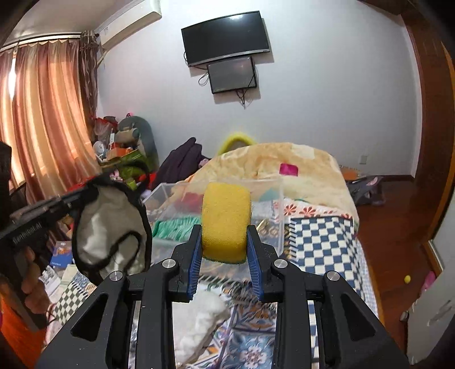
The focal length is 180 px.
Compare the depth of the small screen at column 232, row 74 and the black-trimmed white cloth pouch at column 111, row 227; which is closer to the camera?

It looks like the black-trimmed white cloth pouch is nearer.

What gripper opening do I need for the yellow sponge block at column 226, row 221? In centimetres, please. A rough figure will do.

About 3 cm, judging by the image.

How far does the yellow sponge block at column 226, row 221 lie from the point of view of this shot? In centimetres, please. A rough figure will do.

The yellow sponge block at column 226, row 221 sits about 12 cm away.

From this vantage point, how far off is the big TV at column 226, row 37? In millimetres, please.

I'd estimate 1076 mm.

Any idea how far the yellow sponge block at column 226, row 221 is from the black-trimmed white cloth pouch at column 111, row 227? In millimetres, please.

approx 126 mm

